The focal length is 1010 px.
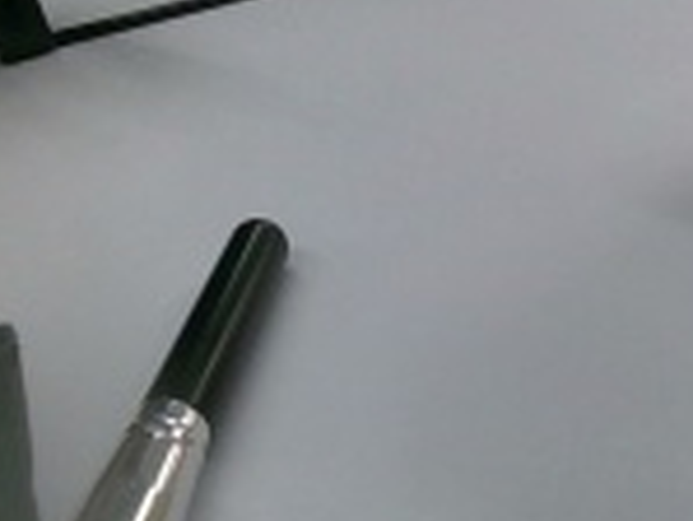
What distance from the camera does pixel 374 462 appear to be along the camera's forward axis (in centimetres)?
21.7

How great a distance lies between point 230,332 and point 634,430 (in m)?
0.095

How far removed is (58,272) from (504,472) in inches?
5.78

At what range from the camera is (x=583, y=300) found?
255mm

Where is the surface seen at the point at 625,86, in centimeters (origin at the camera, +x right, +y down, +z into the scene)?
(10.0, -6.2, 35.5)

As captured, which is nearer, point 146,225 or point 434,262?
point 434,262

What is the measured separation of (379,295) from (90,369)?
75mm

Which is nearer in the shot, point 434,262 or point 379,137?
point 434,262

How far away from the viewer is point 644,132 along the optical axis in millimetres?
325

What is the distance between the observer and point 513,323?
0.821 ft

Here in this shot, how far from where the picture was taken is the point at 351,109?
1.184 feet

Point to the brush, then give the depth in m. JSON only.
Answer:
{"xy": [160, 453], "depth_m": 0.207}

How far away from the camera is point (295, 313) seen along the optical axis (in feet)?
0.865

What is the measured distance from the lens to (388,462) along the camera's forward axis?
0.709ft

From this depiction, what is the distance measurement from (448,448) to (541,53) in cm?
21.2

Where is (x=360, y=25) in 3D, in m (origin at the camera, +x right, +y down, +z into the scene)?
(0.007, -0.097, 0.424)

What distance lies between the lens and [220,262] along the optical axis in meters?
0.264

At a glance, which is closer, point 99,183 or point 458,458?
point 458,458
